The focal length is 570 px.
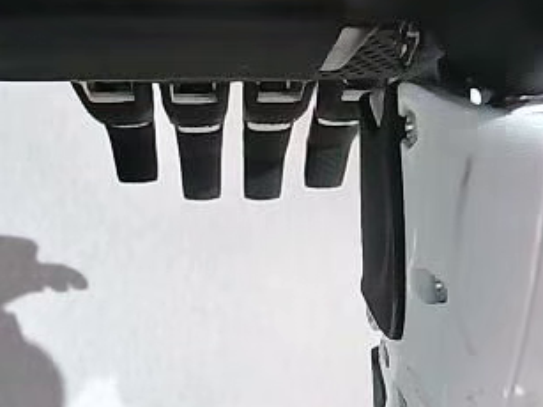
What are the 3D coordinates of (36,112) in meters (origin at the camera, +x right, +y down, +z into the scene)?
(-0.241, -0.093, 0.580)

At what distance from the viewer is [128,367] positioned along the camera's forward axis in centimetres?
56.6

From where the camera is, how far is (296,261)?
0.71 meters

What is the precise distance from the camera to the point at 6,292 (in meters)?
0.52

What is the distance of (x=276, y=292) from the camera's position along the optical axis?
26.95 inches

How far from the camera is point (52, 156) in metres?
0.58

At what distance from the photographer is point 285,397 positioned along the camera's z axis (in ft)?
2.15

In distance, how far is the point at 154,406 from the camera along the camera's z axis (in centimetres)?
57.1

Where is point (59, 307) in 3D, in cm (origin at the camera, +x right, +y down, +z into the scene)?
(-20.7, 10.1, 54.5)

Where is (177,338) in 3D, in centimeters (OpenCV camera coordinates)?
(-10.1, 14.5, 60.2)

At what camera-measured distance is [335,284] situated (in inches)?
29.01

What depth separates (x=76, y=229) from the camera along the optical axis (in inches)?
22.58
